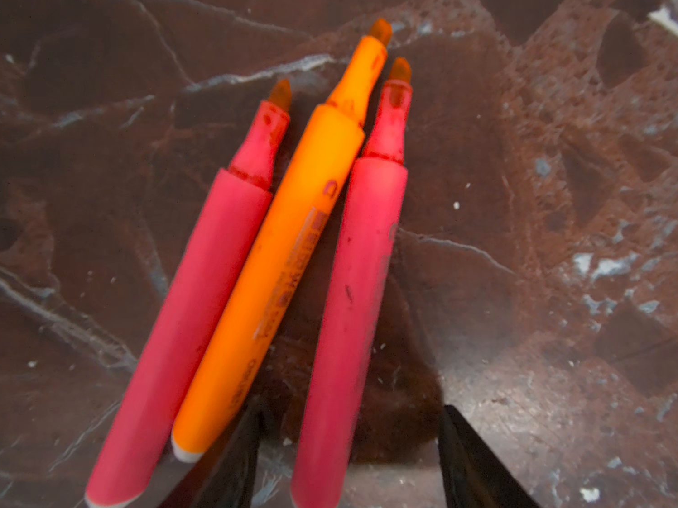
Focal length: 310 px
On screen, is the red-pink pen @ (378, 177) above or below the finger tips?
above

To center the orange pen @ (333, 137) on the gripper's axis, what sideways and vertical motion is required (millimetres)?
3 mm to the left, then 77 mm up

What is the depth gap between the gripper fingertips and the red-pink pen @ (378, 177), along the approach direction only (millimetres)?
16 mm

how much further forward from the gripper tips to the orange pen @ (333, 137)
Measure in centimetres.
2.0 cm

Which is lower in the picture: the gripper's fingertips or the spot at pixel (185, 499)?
the spot at pixel (185, 499)

